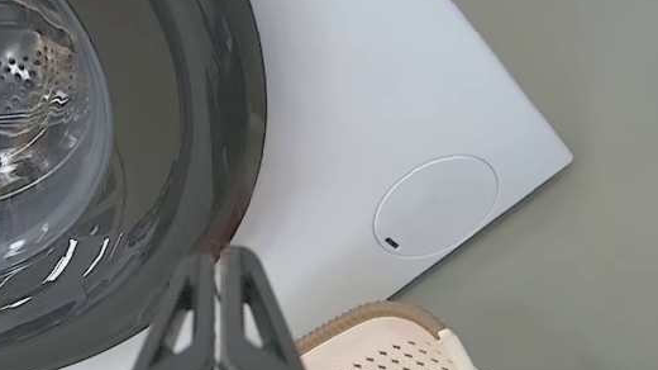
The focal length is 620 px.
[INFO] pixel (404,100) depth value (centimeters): 52.3
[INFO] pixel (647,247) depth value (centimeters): 55.5
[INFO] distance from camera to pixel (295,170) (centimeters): 52.4
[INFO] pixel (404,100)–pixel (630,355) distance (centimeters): 25.9
